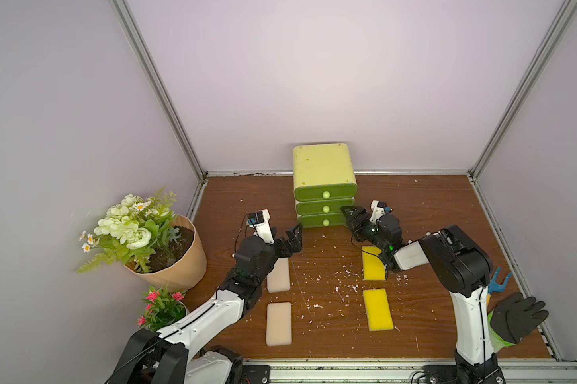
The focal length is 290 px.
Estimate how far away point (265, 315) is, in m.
0.84
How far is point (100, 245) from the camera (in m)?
0.65
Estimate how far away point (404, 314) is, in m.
0.86
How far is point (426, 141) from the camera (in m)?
1.14
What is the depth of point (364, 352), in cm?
79.9
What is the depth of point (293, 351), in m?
0.80
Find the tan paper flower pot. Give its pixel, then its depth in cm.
(188, 271), 79.2 cm
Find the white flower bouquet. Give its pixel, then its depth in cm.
(130, 231), 66.9 cm
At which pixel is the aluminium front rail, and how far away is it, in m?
(293, 382), 0.763 m
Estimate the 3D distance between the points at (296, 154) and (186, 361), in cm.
69.2
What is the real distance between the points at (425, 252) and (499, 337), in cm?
42.7
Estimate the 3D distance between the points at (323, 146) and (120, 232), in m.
0.63
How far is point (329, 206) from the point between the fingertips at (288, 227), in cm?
18.4
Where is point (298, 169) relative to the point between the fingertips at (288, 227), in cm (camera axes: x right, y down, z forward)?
2.0, -17.8, 9.4
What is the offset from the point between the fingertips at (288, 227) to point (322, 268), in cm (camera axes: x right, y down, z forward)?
10.0, 15.0, 11.2
